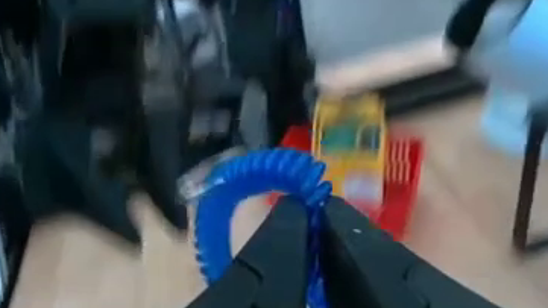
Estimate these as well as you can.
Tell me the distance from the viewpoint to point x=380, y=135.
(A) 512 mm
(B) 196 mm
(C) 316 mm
A
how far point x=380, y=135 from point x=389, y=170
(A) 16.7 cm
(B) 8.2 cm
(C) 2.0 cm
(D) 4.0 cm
D
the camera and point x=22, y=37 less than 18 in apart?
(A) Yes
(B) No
A
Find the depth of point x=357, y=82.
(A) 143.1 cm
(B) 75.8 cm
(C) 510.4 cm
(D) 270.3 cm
B
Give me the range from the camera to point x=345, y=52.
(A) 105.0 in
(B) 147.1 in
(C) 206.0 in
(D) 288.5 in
A
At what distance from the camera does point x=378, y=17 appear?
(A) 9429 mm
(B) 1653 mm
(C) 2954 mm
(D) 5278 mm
C
